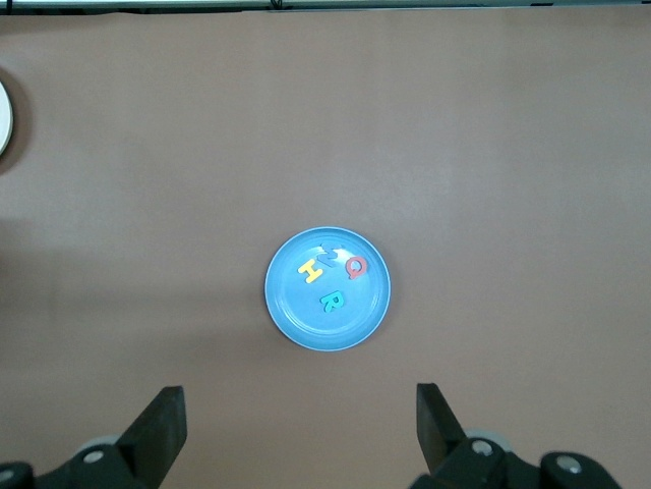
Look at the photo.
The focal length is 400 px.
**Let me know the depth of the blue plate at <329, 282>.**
It's roughly 64.0 centimeters from the lens.

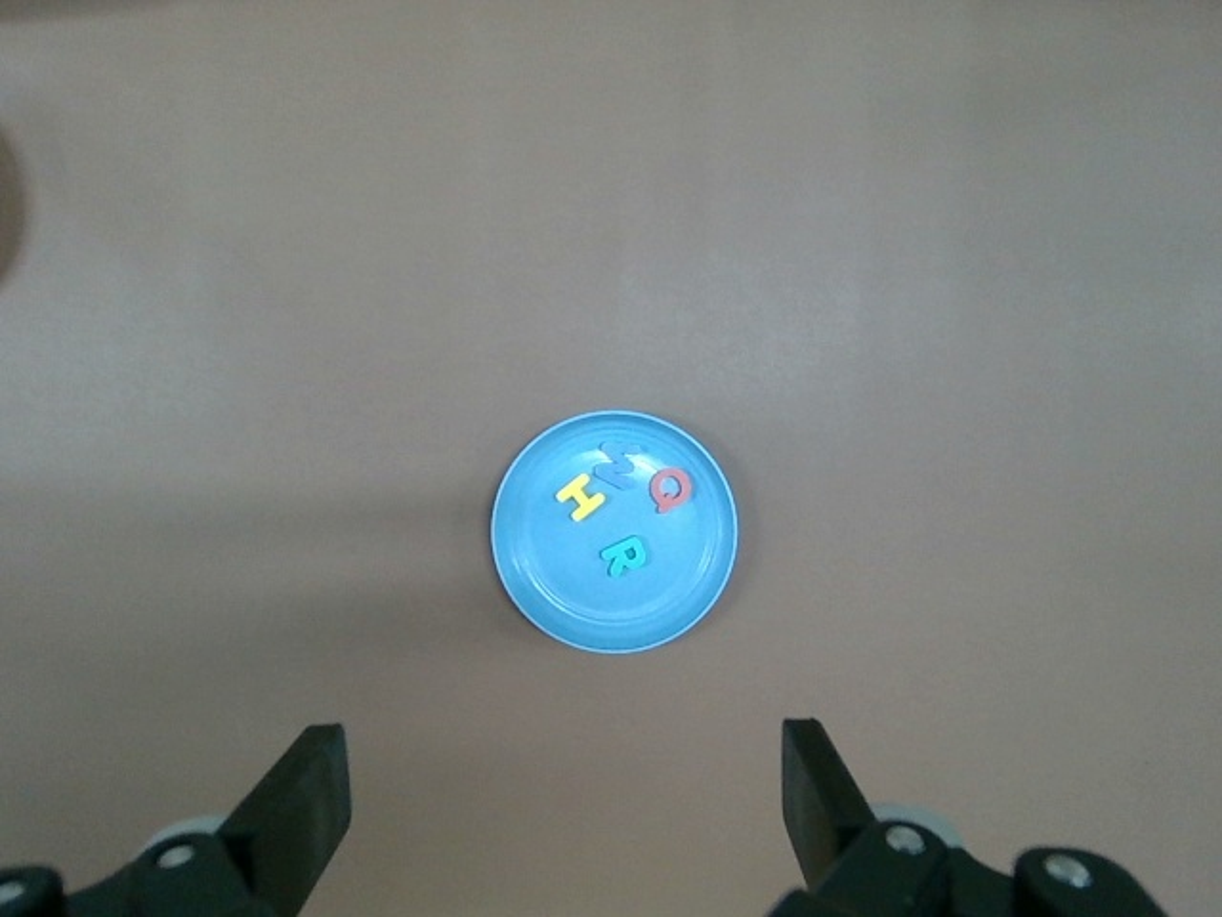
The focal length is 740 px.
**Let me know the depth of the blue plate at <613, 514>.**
It's roughly 61.3 centimeters from the lens.

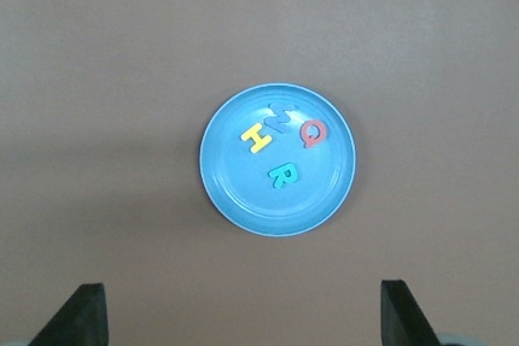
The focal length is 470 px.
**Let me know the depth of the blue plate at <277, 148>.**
It's roughly 61.1 centimeters from the lens.

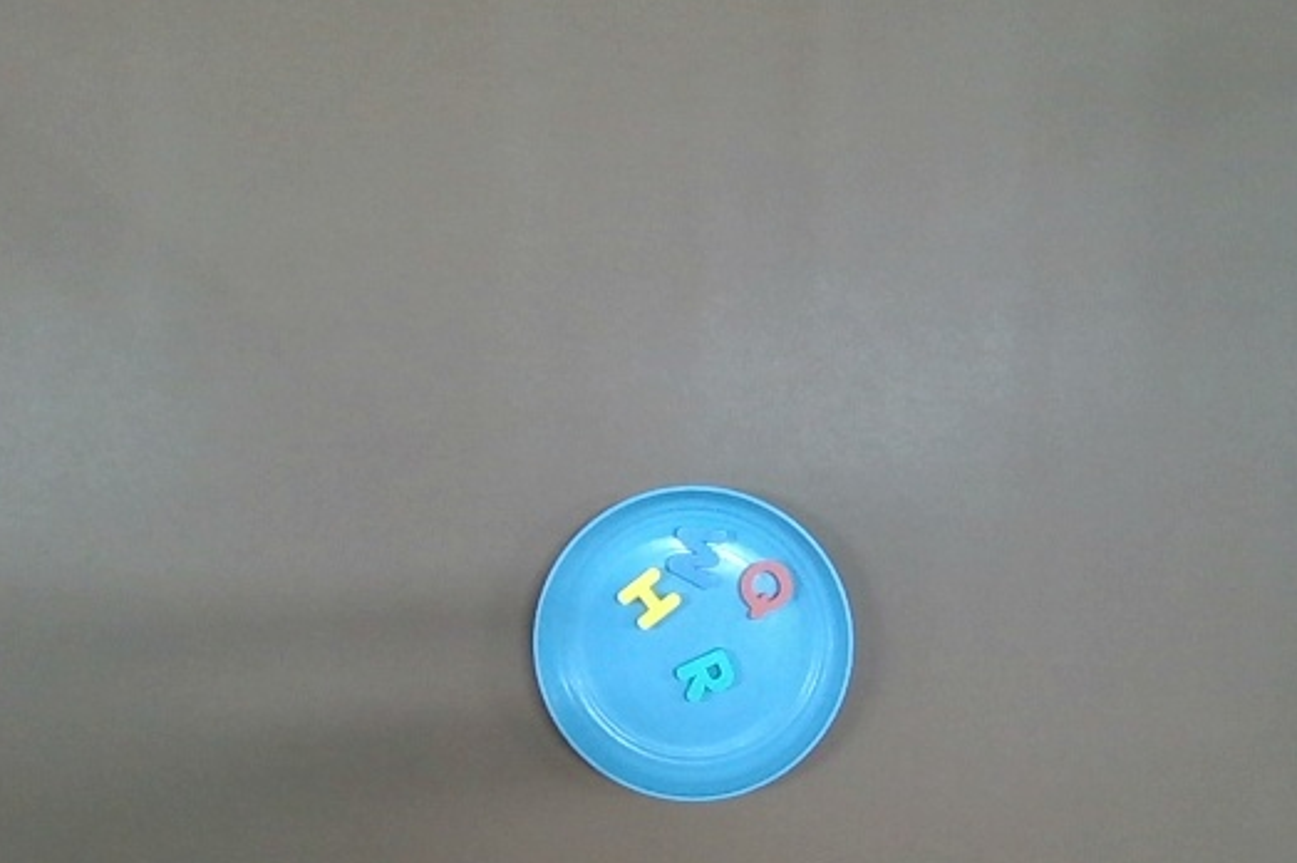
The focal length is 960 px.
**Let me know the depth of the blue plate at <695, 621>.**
It's roughly 61.3 centimeters from the lens.

